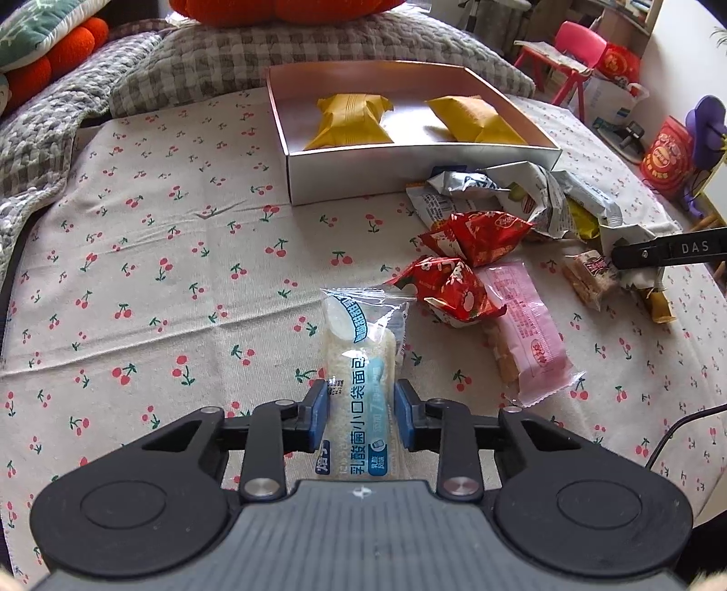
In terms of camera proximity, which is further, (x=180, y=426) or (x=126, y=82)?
(x=126, y=82)

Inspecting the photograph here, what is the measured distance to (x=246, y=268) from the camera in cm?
20.6

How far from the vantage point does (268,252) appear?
0.703 ft

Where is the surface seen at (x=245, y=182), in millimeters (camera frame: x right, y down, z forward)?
(-92, -102, 248)

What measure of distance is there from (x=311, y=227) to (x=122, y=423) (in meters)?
0.176

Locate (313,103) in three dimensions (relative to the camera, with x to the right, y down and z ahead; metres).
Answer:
(-0.050, -0.223, 0.317)

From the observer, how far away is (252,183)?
248 millimetres

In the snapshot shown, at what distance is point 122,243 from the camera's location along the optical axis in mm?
207

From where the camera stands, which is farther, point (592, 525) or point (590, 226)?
point (590, 226)

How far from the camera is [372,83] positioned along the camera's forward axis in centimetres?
33.5

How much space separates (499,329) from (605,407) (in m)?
0.099

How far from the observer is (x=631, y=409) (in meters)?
0.173

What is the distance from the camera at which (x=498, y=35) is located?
1449 millimetres

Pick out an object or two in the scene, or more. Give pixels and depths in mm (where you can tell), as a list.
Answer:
- clear-and-blue bread packet [359,364]
- pink wafer packet [527,333]: 169 mm
- grey checked cushion [272,49]: 312 mm
- pink-lined box [423,166]: 233 mm

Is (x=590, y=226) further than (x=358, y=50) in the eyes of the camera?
No

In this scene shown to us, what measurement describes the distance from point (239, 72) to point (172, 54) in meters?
0.097

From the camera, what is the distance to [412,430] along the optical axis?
0.321 feet

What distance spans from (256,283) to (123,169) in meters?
0.216
